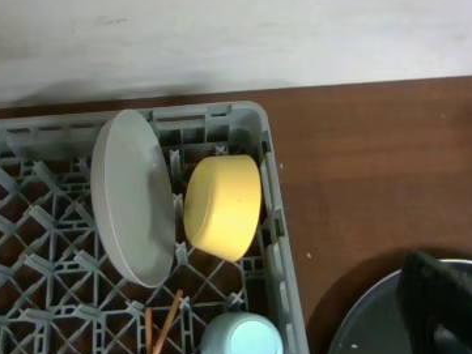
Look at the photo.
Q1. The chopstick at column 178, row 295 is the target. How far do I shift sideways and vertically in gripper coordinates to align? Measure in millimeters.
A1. 20 mm to the left, then 315 mm down

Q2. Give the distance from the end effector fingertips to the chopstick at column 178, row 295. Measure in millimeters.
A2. roughly 421 mm

